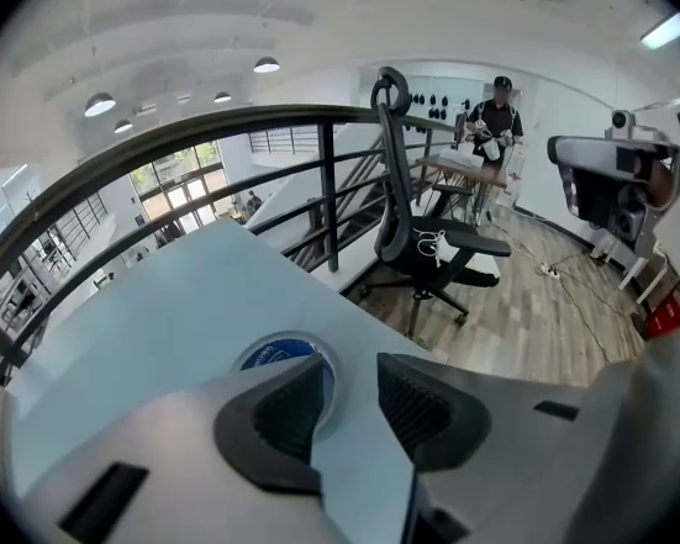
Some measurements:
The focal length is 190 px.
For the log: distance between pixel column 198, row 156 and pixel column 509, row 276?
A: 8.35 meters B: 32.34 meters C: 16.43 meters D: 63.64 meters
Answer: A
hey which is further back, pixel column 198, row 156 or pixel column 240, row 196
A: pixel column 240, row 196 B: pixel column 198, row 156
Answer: A
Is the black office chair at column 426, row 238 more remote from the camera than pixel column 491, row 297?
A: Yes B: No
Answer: B
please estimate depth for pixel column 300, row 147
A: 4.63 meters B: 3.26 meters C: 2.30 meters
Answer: A
